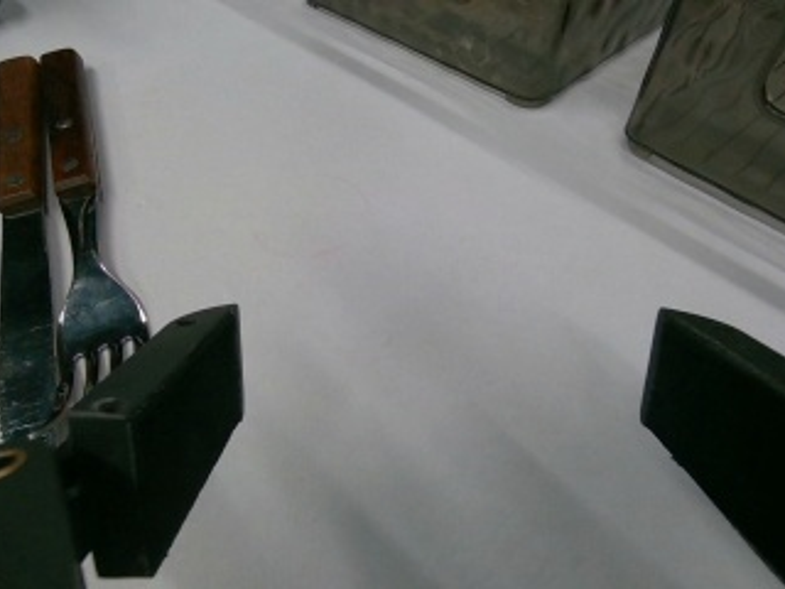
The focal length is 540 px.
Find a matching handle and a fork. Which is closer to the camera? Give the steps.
Matching handle: pixel (74, 165), depth ≈ 18.3 cm
Fork: pixel (101, 322), depth ≈ 14.9 cm
Depths: 14.9 < 18.3
Answer: fork
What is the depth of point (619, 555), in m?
0.11
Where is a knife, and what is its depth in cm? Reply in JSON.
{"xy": [28, 379], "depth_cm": 13.7}
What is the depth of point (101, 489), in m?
0.06
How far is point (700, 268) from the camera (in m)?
0.16
